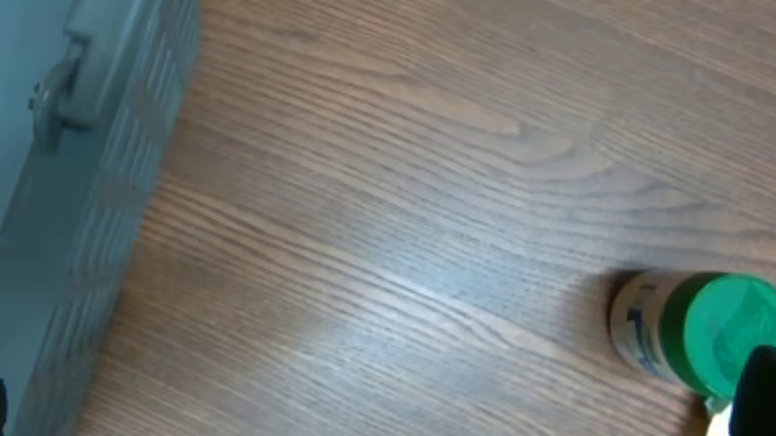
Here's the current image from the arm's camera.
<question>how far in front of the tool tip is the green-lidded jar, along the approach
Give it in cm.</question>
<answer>Roughly 19.9 centimeters.</answer>
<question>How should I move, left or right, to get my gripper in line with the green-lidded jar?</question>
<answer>Right.</answer>
